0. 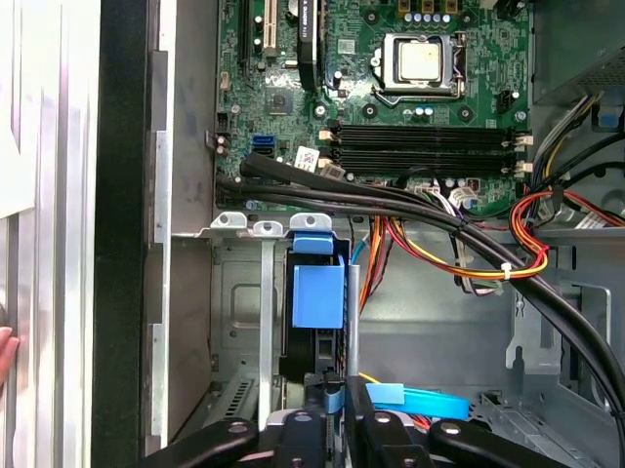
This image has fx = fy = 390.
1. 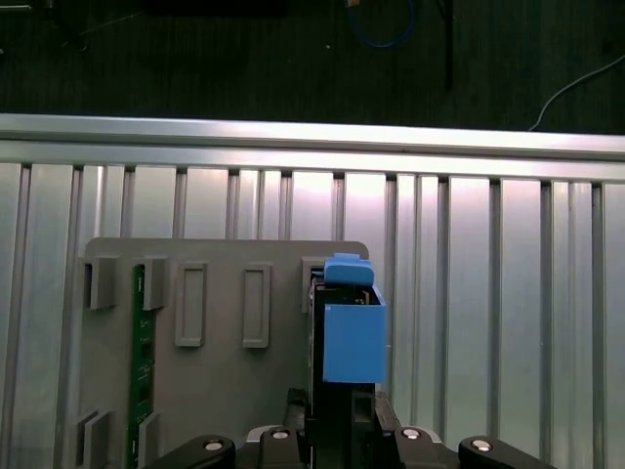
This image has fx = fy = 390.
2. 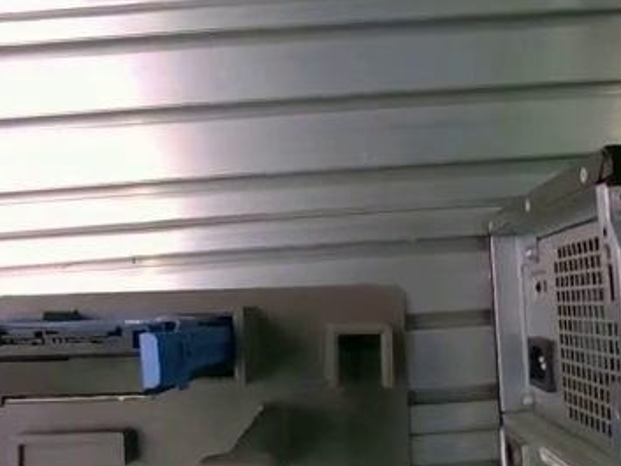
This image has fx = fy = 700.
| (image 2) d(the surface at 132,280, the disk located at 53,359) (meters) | 0.160 |
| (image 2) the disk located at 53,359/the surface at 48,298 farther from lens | surface at 48,298 |
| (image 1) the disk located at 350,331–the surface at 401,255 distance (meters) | 0.173 |
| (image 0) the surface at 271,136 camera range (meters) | 0.297 |
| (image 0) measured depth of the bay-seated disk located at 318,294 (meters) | 0.161 |
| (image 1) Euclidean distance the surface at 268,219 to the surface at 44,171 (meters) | 0.173 |
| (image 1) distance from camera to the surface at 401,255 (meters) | 0.289 |
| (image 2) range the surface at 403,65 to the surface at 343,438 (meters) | 0.201 |
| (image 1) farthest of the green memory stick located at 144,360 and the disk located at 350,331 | green memory stick |
